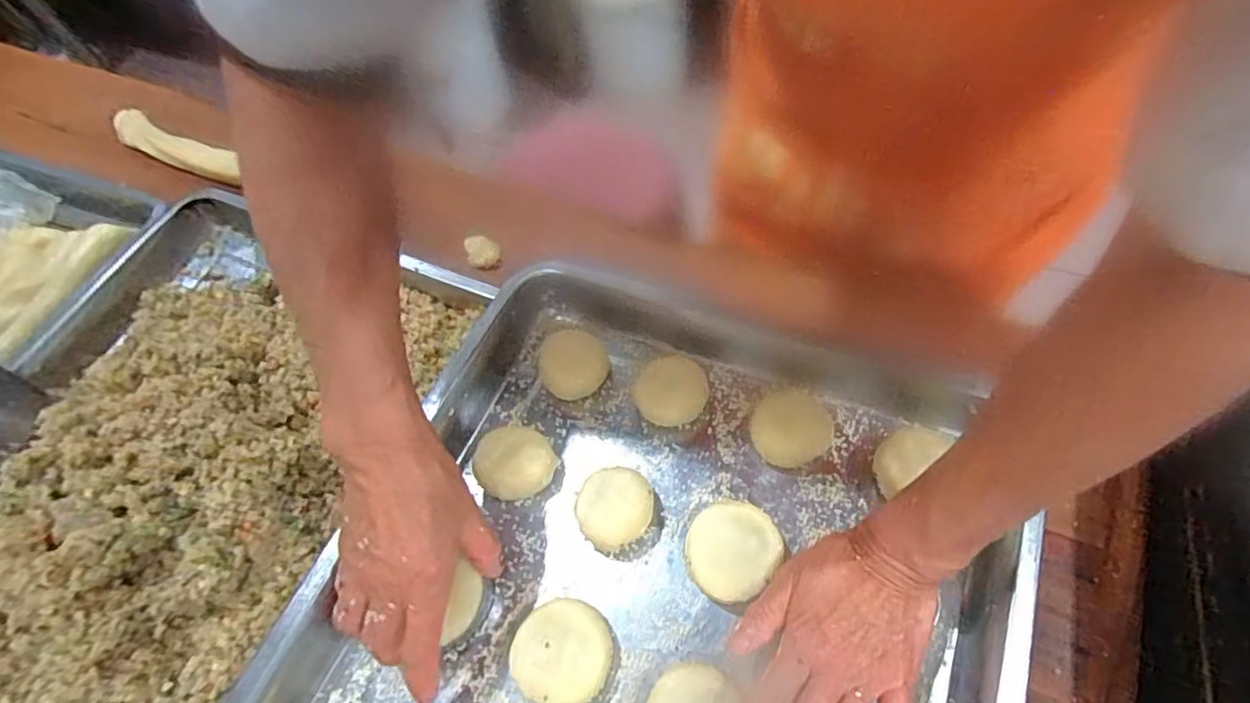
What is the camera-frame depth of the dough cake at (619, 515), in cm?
38.7
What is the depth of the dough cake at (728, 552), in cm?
37.3
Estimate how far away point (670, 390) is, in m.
0.402
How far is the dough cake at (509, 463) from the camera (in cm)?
40.4
